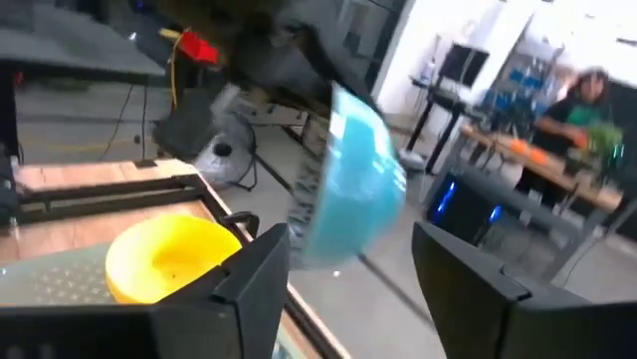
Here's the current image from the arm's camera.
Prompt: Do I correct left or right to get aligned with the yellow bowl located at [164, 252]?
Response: Left.

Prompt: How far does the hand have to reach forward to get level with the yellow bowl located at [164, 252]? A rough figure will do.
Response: Roughly 19cm.

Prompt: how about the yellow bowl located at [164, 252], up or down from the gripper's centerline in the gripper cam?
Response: Down.

